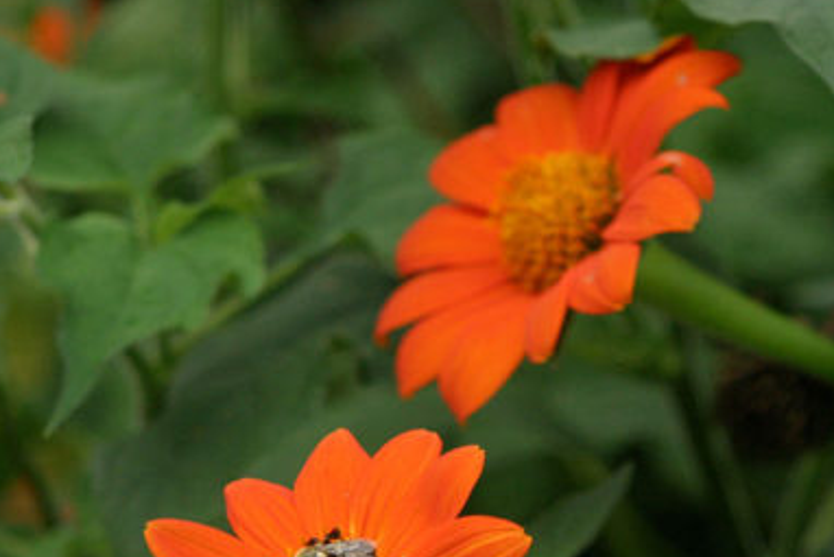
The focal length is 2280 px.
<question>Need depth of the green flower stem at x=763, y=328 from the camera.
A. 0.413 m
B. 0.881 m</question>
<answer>A</answer>
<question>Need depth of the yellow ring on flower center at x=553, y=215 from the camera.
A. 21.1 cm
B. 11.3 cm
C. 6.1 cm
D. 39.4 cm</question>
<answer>D</answer>
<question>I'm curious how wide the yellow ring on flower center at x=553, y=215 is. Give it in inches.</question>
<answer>0.8 in</answer>
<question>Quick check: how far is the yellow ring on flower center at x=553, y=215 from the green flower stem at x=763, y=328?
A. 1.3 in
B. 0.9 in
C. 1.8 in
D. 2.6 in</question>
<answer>C</answer>
